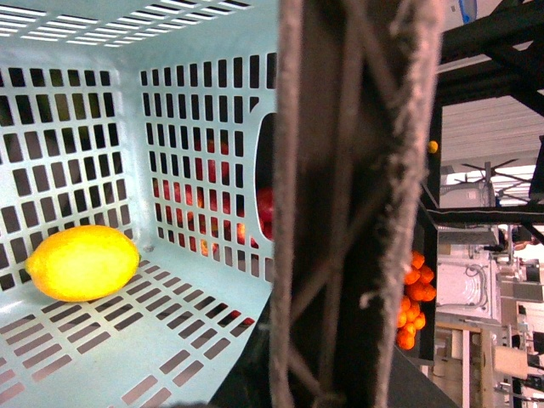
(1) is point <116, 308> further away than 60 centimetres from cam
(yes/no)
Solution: no
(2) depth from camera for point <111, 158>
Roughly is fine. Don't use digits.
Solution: thirty-two centimetres
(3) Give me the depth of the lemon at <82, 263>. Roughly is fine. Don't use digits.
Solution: twenty-six centimetres
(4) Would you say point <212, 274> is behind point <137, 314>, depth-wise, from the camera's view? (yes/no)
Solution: yes
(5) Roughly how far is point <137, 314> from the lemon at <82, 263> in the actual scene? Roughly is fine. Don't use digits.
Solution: six centimetres
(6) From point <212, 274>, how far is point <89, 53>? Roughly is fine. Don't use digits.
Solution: twenty-one centimetres
